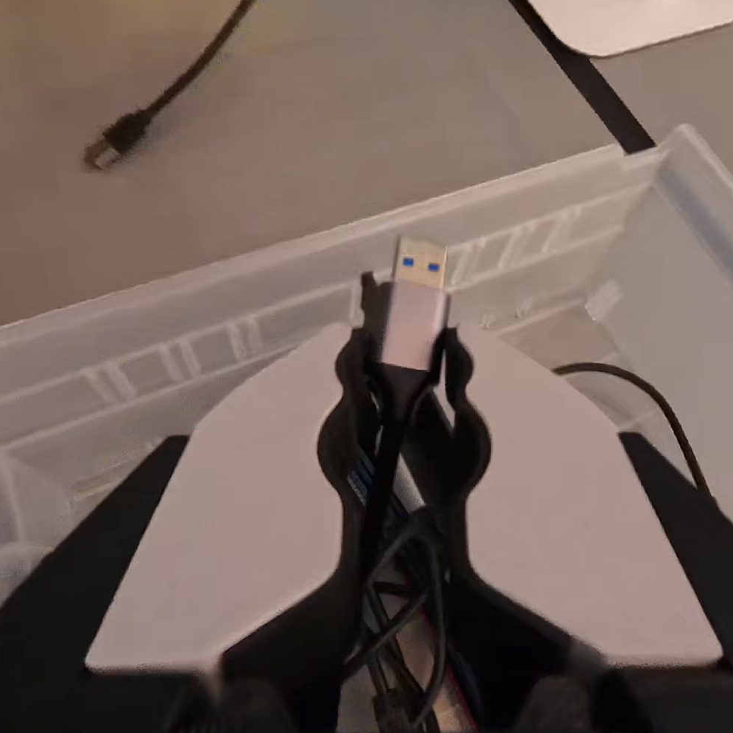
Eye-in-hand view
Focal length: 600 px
Measured from the camera, pixel column 485, row 678 is 7.7 cm away.
Pixel column 219, row 127 appears at a camera distance of 34.1 cm.
For pixel column 11, row 215 versus pixel column 103, row 318, closer to the camera is pixel column 103, row 318.
The distance from pixel column 485, row 678 to pixel column 102, row 147 is 32.8 cm.
Measured from the camera, pixel column 169, row 201 is 31.8 cm away.
